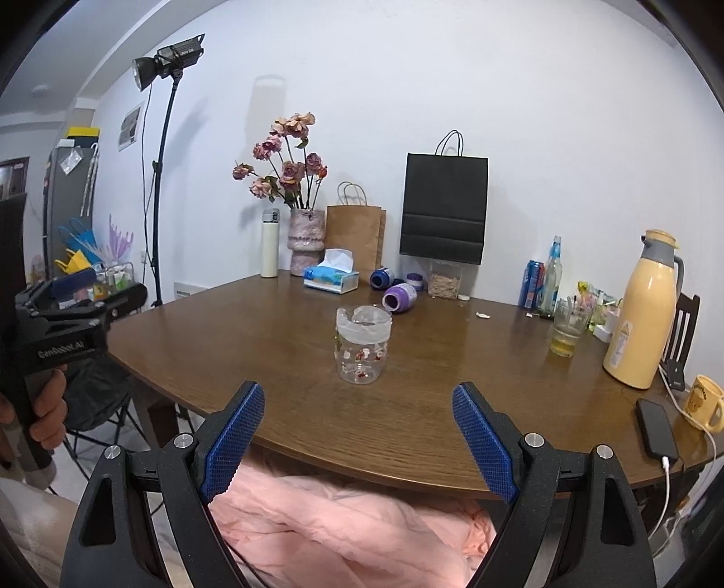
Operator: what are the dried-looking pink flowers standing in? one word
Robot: vase
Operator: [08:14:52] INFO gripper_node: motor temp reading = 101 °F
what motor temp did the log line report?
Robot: 101 °F
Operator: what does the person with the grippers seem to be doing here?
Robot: they seem to be getting ready to pick up the clear container in the middle of the table.
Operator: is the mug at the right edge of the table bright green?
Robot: no, the mug there is yellow.
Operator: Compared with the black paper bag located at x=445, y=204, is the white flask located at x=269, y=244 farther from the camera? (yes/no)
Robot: yes
